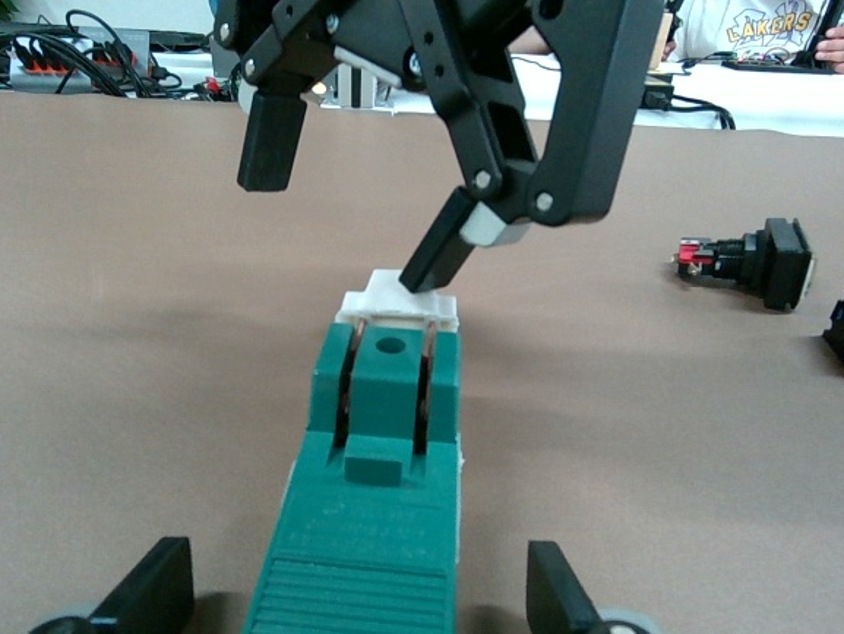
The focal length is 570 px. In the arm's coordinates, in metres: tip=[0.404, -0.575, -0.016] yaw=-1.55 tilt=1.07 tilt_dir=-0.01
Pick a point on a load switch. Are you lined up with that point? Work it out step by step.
Load switch: at (379, 483)
Going straight down, the gripper lands at: (361, 572)
Offset right in the picture ≈ 0.005 m
Offset up in the picture ≈ 0.000 m
Picture right, in the arm's axes = (cos(yaw), sin(yaw)) = (cos(-1.55), sin(-1.55)) = (0.021, -1.000)
Picture up, in the arm's axes = (-sin(yaw), cos(yaw)) = (1.000, 0.021)
Move = offset right × picture right + offset up × picture up = 0.005 × (0.021, -1.000) + 0.000 × (1.000, 0.021) = (0.000, -0.005) m
New position = tip + move = (0.404, -0.575) + (0.000, -0.005) = (0.404, -0.580) m
Distance to move = √(0.000² + (-0.005)²) = 0.005 m
Lined up (within 0.02 m)? 0.005 < 0.02, so yes
